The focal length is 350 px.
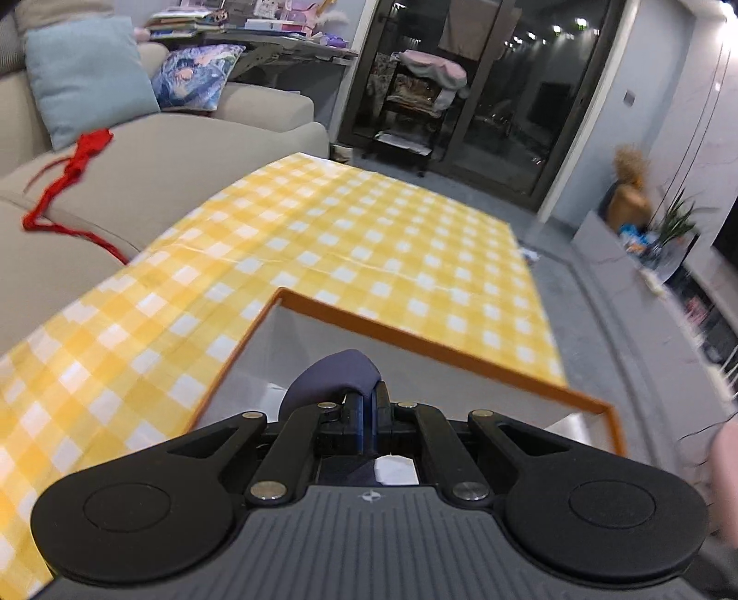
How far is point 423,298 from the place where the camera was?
0.458 metres

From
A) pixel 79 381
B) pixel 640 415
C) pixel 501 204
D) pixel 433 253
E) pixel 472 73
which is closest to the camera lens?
pixel 79 381

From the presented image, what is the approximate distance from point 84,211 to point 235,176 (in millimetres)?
307

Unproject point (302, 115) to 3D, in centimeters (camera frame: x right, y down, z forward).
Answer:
(-23.8, -66.9, 105.4)

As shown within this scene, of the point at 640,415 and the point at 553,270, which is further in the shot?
the point at 553,270

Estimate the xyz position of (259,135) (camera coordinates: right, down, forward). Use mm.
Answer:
(-300, -466, 820)

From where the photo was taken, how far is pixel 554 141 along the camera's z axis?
2.068 meters

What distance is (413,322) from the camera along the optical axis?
41.4 cm

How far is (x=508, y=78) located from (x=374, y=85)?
0.954 m

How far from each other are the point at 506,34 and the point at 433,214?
2.057m

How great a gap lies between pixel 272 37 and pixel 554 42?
1.972 metres

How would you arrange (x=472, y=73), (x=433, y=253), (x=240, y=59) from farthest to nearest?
(x=472, y=73)
(x=240, y=59)
(x=433, y=253)

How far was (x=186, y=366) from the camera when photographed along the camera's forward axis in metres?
0.279

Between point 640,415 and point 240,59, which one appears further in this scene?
point 240,59

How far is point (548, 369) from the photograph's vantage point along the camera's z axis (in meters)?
0.419

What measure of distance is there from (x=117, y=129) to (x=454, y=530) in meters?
1.022

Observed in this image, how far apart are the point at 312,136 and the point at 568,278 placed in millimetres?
1494

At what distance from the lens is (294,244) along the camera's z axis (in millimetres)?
467

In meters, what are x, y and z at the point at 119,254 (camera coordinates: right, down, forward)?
(-0.353, -0.075, 0.387)

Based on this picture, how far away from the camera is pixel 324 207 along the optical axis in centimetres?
57.8

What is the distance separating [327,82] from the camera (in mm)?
1961

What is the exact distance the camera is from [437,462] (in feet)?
0.221
